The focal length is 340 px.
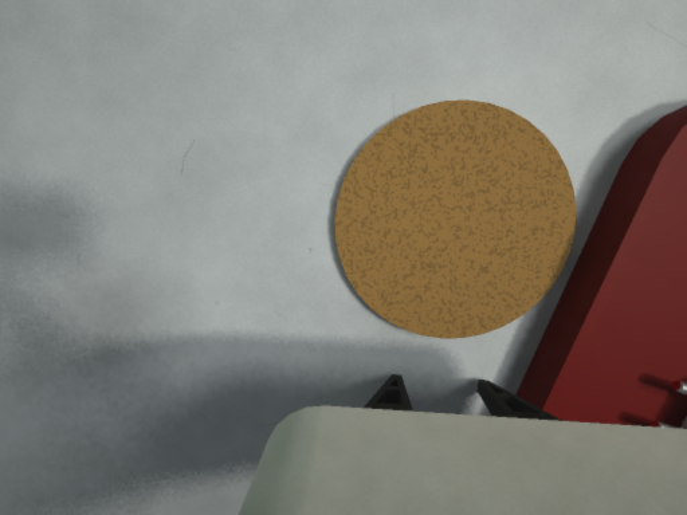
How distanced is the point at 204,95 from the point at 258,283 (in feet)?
0.265

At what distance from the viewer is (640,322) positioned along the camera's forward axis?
0.470 feet

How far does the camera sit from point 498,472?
6.4 cm

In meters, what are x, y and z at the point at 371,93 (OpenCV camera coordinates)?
(0.011, -0.066, 0.136)

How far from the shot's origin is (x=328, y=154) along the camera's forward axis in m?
0.141

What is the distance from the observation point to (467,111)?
5.20 inches

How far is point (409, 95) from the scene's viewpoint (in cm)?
13.6

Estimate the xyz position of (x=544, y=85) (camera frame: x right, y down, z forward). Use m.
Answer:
(0.079, -0.068, 0.133)

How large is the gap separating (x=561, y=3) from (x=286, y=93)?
0.361 ft

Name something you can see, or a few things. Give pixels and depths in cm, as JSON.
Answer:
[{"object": "coaster", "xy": [455, 219], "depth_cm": 13.9}]

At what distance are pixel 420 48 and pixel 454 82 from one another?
18 millimetres

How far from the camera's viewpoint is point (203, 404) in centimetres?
16.1

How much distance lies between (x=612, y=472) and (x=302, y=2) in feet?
0.557

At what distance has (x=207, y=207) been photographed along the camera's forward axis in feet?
0.479

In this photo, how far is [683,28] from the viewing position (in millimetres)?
128
